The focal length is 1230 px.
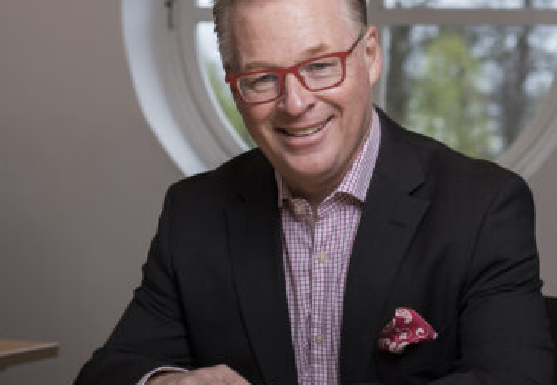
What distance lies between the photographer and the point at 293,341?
1.88m

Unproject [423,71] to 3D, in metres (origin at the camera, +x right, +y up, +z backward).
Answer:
(0.43, 0.36, -3.64)

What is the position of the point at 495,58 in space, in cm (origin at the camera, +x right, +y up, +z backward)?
(63, 39, -356)

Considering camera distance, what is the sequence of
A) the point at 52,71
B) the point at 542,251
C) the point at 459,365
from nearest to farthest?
1. the point at 459,365
2. the point at 542,251
3. the point at 52,71

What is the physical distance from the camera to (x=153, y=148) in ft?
12.4

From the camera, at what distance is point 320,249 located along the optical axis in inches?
75.7

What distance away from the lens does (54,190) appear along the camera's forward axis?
3926 mm

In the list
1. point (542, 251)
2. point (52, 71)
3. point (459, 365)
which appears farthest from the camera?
point (52, 71)

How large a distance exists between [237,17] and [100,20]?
2.08 m

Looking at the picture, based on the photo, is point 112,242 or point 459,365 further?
point 112,242

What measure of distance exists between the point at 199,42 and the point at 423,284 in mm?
2278

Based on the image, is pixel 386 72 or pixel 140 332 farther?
pixel 386 72

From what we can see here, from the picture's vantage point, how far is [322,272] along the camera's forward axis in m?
1.91

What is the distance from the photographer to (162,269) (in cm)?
201

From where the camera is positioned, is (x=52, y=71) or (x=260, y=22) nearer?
(x=260, y=22)

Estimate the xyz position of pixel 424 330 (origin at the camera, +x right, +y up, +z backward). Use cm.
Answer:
(21, -20, -177)

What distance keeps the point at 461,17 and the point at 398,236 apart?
1822mm

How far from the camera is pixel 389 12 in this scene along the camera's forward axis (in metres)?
3.63

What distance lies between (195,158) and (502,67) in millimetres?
1000

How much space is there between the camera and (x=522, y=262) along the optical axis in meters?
1.80

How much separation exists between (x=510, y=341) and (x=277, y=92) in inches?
19.7

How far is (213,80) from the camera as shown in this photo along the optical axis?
397cm

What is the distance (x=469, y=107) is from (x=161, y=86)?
1.00m
